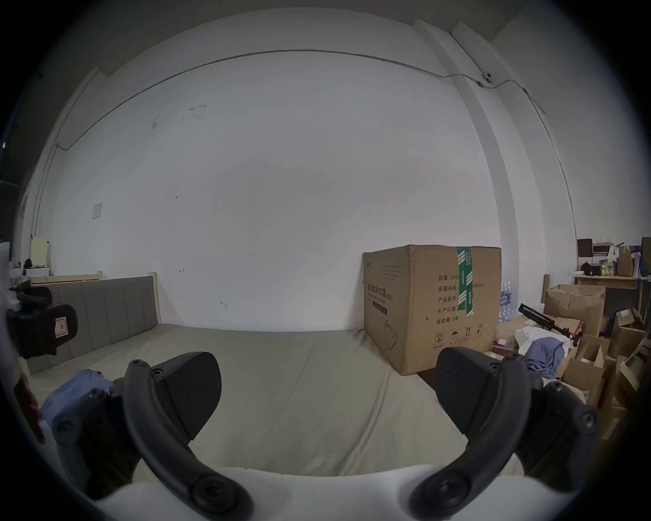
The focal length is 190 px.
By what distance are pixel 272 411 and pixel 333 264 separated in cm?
90.1

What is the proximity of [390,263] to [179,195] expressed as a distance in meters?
1.478

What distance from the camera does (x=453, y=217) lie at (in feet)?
4.219

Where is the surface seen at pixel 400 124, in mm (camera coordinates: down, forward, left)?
(-1122, 1259, -625)

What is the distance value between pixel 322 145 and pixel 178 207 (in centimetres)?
114.4

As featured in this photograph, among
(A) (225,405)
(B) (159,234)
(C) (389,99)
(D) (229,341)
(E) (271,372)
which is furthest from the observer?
(C) (389,99)

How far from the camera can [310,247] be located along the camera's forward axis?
1.196 metres

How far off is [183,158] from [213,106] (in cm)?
55.9

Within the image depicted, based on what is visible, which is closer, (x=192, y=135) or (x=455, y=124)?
(x=192, y=135)

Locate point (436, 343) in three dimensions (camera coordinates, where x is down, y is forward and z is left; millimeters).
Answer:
(317, 616, -427)

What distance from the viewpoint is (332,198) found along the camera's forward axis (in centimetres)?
121.2

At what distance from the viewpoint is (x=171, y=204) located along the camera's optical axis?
3.630 ft

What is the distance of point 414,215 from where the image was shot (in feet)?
4.121

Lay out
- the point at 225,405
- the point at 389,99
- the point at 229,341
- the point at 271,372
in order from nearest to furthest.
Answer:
the point at 225,405
the point at 271,372
the point at 229,341
the point at 389,99

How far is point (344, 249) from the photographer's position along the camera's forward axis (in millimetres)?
1214

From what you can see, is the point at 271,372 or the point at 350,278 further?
the point at 350,278

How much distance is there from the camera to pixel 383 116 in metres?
1.249

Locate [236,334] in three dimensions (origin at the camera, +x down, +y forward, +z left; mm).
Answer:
(450, 1039, 541)

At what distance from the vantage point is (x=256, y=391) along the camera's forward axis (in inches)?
20.50

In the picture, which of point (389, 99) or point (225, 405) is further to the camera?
point (389, 99)

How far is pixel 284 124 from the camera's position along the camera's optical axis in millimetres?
1192

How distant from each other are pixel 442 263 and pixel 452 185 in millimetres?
1106

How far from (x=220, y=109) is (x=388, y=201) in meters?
1.595
